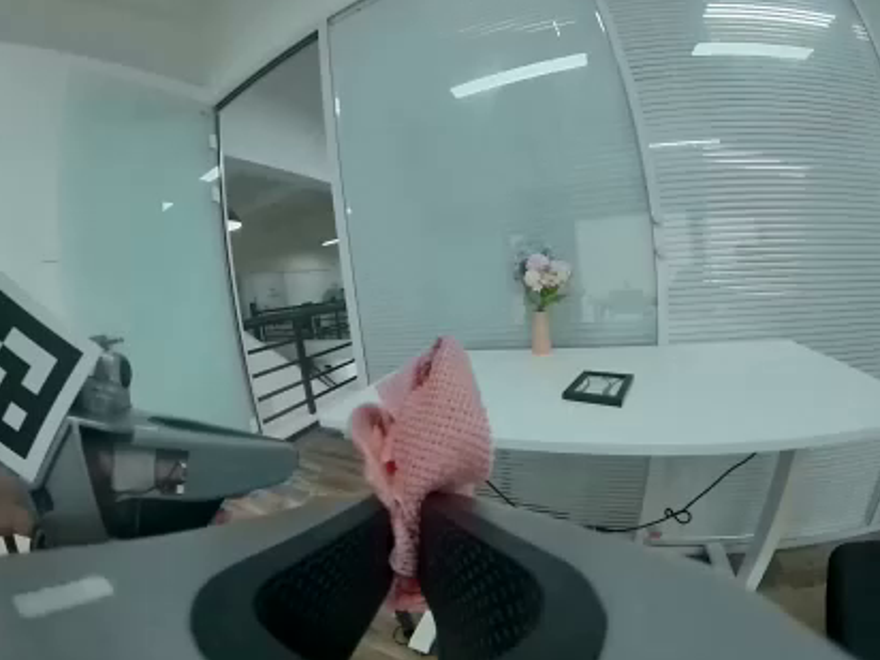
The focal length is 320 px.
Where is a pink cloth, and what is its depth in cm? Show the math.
Pixel: (426, 441)
Opposite edges: (373, 485), (489, 456)
Span in pixels = sqrt((489 - 373)^2 + (485 - 456)^2) = 120 px
Physical span ≈ 4.0 cm
Distance from the camera = focal length * physical span / span in pixels = 320 * 4.0 / 120 = 10.7 cm
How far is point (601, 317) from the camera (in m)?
0.89
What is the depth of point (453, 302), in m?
1.11
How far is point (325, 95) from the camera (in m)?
1.20
